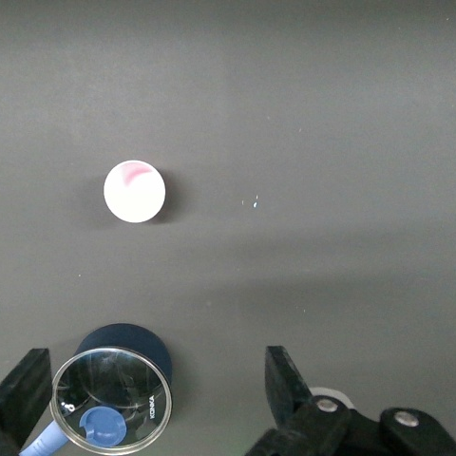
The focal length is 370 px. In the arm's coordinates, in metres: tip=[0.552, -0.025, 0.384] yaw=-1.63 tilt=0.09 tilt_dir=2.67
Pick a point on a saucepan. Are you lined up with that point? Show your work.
Saucepan: pixel (125, 344)
Spot straight below the gripper: (185, 229)
Error right in the picture ≈ -0.085 m
Error up in the picture ≈ -0.155 m
Picture right, in the arm's axes = (cos(yaw), sin(yaw)) = (cos(-1.63), sin(-1.63)) = (-0.059, -0.998)
Picture up, in the arm's axes = (-sin(yaw), cos(yaw)) = (0.998, -0.059)
Move = error right · picture right + error up · picture up = -0.085 · (-0.059, -0.998) + (-0.155) · (0.998, -0.059) = (-0.150, 0.094) m
New position = tip + move = (0.552, -0.025) + (-0.150, 0.094) = (0.402, 0.069) m
Length of the move = √((-0.150)² + 0.094²) = 0.177 m
Lined up (within 0.02 m)? 0.177 ≥ 0.02, so no
